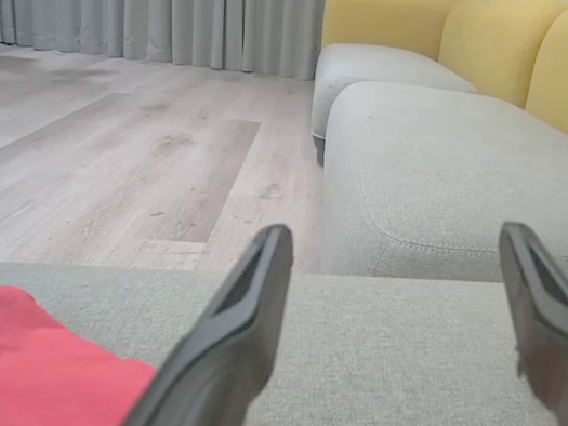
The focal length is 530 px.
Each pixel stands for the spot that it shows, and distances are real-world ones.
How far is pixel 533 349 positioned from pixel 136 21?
3.812 meters

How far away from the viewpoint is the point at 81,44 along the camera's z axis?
3622 millimetres

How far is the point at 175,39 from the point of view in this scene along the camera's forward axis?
11.741 feet

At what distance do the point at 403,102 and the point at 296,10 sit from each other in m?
2.505

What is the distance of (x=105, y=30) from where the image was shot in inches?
141.15

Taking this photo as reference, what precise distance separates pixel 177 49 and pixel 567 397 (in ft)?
12.340

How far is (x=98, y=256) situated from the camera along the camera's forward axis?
120.9 centimetres

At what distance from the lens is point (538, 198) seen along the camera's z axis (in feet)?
2.179

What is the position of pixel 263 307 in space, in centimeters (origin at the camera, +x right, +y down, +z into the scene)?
(-0.3, 1.4, 8.2)

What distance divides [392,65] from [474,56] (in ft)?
1.220

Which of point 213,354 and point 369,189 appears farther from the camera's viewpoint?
point 369,189

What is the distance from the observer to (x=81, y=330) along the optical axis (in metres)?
0.358

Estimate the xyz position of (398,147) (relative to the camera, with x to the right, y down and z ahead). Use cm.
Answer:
(18.8, -10.8, 85.5)

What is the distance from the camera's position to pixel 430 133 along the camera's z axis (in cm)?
93.0

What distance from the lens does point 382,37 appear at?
105.73 inches

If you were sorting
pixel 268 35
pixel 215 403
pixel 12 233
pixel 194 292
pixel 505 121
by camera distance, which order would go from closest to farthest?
pixel 215 403 → pixel 194 292 → pixel 505 121 → pixel 12 233 → pixel 268 35

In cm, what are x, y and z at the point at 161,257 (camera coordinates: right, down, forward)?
(-25.4, 9.6, 120.9)

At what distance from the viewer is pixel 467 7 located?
225.3 cm

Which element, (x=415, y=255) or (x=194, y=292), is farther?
(x=415, y=255)

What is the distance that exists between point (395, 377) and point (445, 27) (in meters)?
2.615

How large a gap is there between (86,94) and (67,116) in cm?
42.6

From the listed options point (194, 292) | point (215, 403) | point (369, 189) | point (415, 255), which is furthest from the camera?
point (369, 189)

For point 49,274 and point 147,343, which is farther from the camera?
point 49,274
